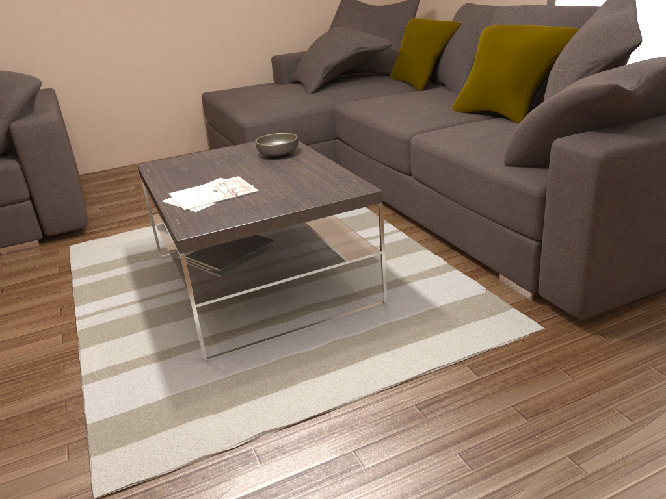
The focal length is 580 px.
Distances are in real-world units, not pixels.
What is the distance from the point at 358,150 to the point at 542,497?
8.40 ft

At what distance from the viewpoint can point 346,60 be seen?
165 inches

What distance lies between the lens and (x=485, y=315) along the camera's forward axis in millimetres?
2500

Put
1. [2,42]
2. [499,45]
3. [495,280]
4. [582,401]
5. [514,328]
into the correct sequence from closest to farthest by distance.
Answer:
[582,401] → [514,328] → [495,280] → [499,45] → [2,42]

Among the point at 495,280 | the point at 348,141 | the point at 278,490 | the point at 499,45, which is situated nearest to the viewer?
the point at 278,490

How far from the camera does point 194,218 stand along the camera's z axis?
7.52ft

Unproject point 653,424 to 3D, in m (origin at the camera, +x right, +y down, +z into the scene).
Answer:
(1.04, 0.57, 1.87)

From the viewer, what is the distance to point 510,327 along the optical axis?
2405 millimetres

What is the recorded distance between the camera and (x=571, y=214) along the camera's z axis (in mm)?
2197

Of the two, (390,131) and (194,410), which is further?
(390,131)

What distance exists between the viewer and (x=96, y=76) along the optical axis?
4.63 metres

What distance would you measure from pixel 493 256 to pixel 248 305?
1.18m

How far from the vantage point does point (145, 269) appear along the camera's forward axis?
3148mm

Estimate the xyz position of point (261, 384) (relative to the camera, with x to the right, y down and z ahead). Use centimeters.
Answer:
(-27, 51, 220)

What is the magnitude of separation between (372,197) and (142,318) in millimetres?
1225

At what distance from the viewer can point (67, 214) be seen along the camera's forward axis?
140 inches

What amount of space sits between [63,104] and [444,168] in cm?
330

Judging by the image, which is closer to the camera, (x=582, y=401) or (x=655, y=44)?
(x=582, y=401)

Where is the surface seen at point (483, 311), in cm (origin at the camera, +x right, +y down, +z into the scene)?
(66, 27, 253)

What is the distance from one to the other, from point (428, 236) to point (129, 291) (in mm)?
1641

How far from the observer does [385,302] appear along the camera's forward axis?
2.64 meters

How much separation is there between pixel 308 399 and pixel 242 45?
3.79m

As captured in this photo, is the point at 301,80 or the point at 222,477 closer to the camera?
the point at 222,477
